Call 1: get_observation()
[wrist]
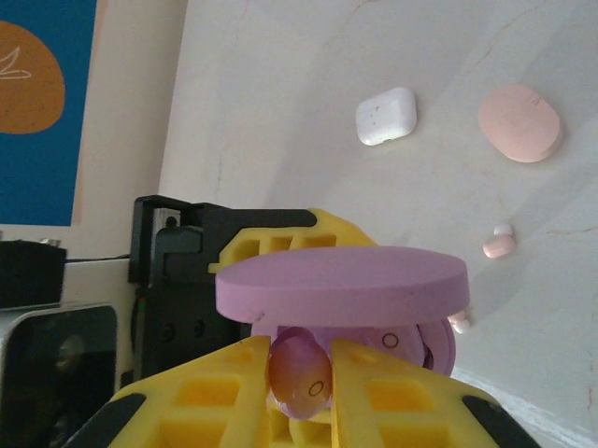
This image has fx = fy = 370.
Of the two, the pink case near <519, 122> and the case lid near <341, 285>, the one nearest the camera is the case lid.
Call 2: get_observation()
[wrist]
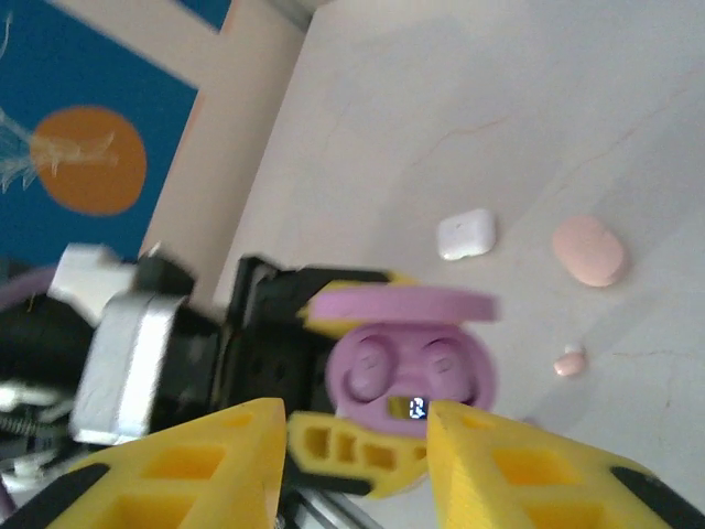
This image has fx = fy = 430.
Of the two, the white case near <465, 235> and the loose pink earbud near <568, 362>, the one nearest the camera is the loose pink earbud.
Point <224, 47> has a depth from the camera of 773 mm.
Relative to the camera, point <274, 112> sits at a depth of 858 mm.
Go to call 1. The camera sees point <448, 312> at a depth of 68 mm.
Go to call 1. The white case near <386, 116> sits 330 mm from the camera.
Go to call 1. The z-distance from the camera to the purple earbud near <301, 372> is 83 mm.
